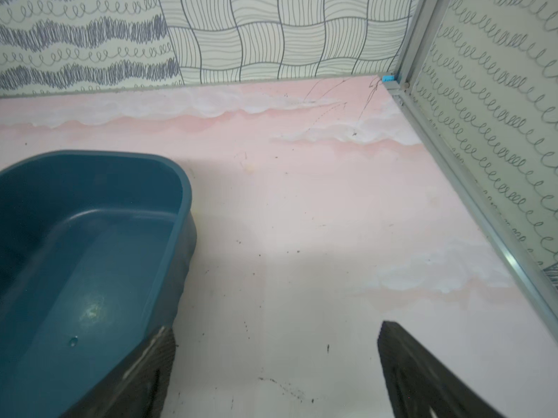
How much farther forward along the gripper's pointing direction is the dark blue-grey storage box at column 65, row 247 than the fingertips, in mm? Around 121 mm.
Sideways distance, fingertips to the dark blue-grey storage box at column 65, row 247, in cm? Left: 20.0 cm.
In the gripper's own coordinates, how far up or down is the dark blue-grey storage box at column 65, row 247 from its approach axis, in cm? Down: 5.0 cm.
